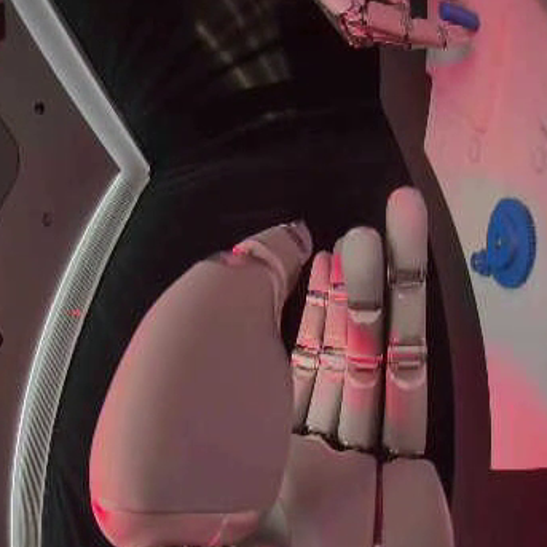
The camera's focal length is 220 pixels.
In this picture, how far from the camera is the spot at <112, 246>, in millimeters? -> 1458 mm from the camera.
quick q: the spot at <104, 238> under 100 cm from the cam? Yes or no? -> No
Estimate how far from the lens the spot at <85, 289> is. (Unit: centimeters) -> About 126.3 cm from the camera.
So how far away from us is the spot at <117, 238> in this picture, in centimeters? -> Maybe 149.2 cm.
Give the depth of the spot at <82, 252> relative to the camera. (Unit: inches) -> Maybe 49.7 in.
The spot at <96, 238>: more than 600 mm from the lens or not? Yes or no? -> Yes
